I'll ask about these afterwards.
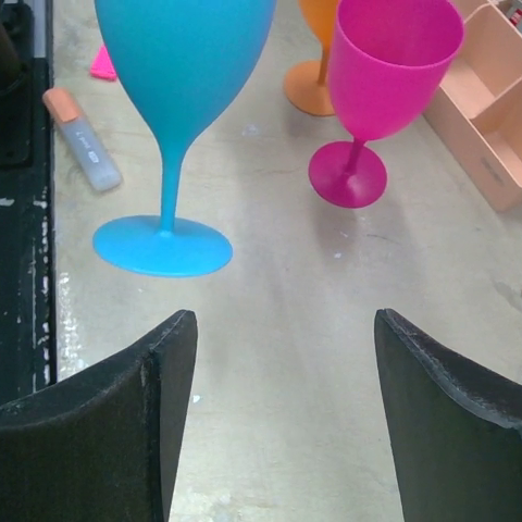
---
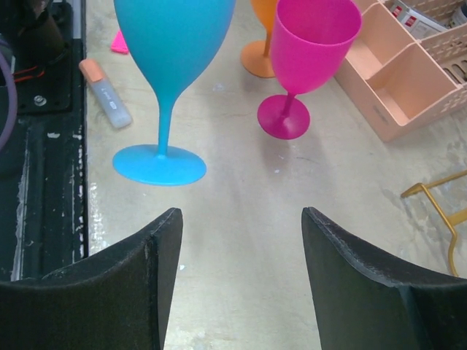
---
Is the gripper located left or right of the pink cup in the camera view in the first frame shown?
left

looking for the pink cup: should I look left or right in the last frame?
right

